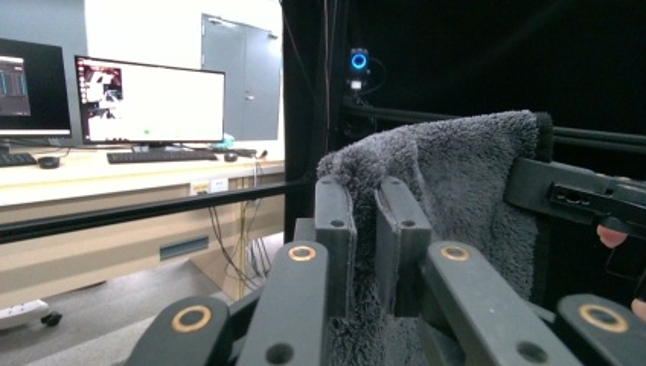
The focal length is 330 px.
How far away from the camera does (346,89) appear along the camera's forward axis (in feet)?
4.464

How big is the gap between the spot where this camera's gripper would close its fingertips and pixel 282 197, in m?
1.612

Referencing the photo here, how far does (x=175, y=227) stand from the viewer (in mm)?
1372

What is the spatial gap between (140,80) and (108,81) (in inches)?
4.79

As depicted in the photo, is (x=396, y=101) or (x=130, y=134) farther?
(x=130, y=134)

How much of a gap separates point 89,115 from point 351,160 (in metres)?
1.622

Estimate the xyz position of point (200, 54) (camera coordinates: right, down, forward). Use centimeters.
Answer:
(-142.5, -150.5, 385.4)

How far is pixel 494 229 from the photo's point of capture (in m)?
0.173

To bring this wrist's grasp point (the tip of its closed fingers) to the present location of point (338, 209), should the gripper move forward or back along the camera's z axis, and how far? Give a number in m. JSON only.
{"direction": "back", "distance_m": 0.028}

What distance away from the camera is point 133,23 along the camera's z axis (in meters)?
3.128

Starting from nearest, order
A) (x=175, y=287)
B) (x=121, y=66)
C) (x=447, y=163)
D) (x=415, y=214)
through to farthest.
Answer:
(x=415, y=214) → (x=447, y=163) → (x=121, y=66) → (x=175, y=287)

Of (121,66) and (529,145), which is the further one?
(121,66)

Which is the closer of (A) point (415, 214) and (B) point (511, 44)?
(A) point (415, 214)

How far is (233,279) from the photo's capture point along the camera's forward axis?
5.467ft

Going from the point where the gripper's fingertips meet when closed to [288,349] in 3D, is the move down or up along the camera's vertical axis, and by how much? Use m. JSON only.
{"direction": "down", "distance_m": 0.017}

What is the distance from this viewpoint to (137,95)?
1.446 m

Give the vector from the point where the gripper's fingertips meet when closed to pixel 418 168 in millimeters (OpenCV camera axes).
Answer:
(28, -12, 22)

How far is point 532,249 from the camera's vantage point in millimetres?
169

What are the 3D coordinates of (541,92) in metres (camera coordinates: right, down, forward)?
(0.621, -0.255, 0.925)

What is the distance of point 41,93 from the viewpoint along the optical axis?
1277 millimetres

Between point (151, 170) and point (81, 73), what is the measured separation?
49.4 centimetres

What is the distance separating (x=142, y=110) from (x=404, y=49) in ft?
3.778

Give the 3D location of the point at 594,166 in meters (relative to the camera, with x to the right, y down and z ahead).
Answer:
(0.718, -0.041, 0.860)

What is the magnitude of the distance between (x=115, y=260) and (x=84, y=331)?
427 mm

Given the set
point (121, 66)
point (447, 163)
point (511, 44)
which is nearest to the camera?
point (447, 163)

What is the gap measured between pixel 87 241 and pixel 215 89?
873 mm

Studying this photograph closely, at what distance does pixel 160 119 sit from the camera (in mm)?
1524
